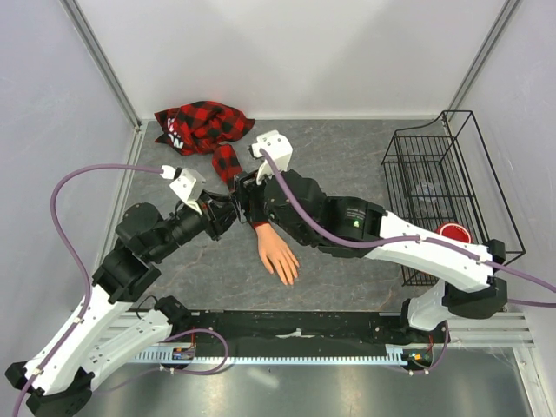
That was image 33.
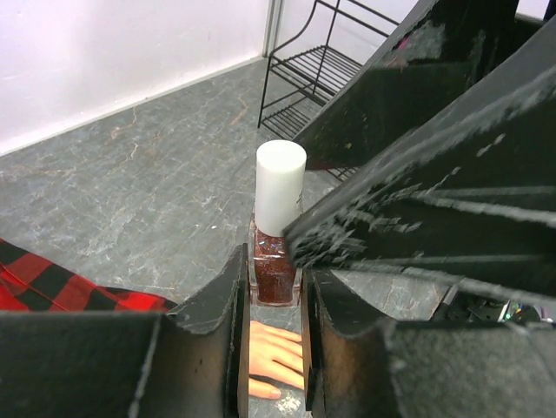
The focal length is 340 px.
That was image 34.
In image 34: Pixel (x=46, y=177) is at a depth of 0.569 metres.
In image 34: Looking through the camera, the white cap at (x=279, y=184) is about 0.105 metres away.
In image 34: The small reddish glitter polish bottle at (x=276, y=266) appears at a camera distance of 0.119 metres.
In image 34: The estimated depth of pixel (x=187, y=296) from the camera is 0.486 metres.
